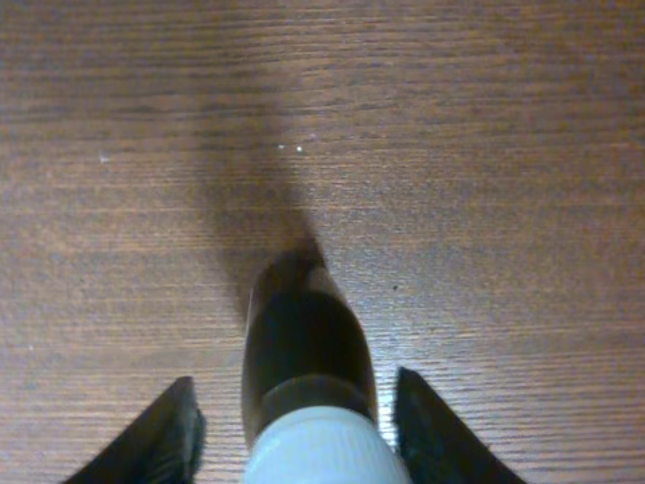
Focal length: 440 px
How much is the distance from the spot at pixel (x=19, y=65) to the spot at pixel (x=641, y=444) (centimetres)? Just about 29.5 centimetres.
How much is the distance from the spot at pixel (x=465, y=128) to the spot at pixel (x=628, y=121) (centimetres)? Just about 6.4 centimetres.
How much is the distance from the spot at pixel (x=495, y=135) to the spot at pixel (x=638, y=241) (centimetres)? Just about 7.4 centimetres.
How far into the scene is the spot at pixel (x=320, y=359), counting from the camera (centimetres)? 9.8 centimetres or so.
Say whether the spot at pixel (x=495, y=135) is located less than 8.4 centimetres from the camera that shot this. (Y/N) N
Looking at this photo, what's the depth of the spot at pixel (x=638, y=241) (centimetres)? Estimated at 18.8 centimetres.
